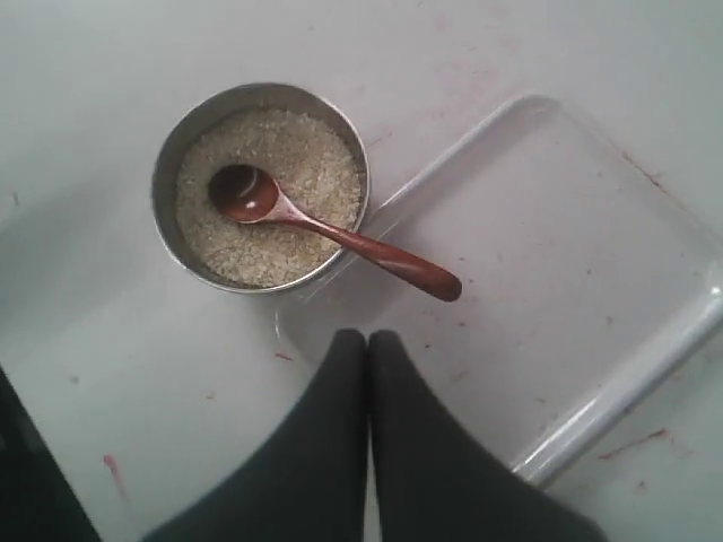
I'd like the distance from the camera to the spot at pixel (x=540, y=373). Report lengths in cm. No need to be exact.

36 centimeters

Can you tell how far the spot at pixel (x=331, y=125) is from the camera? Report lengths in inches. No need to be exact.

15 inches

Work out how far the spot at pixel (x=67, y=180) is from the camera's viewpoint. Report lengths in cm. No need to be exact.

44 centimeters

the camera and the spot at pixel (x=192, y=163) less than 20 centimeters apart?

No

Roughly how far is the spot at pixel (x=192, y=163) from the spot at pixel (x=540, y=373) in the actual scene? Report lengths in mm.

268 millimeters

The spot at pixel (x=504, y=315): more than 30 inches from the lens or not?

No

